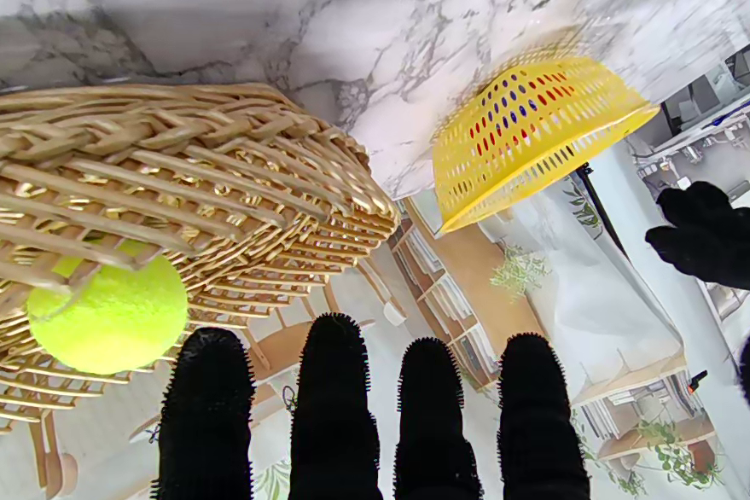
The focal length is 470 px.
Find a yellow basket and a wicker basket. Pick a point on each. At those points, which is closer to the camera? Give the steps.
Yellow basket: pixel (556, 109), depth ≈ 30.0 cm
Wicker basket: pixel (196, 169), depth ≈ 14.2 cm
Compare the depths: 14.2 < 30.0
Closer: wicker basket
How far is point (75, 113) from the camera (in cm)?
13.8
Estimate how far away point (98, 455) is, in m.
0.53
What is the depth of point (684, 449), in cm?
119.3
